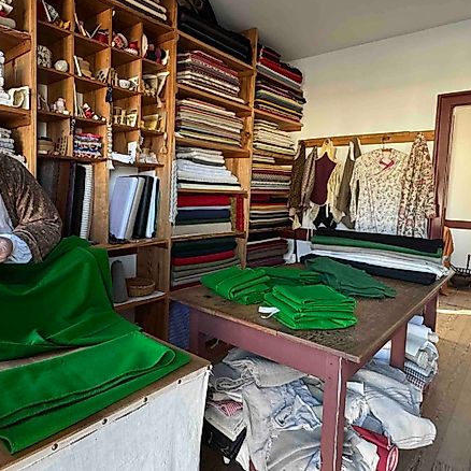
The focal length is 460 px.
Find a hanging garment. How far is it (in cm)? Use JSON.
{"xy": [417, 191], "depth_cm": 305.8}
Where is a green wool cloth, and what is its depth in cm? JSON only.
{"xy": [31, 331], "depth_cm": 126.8}
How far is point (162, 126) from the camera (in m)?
2.616
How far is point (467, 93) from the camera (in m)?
2.956
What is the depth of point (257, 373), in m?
1.807
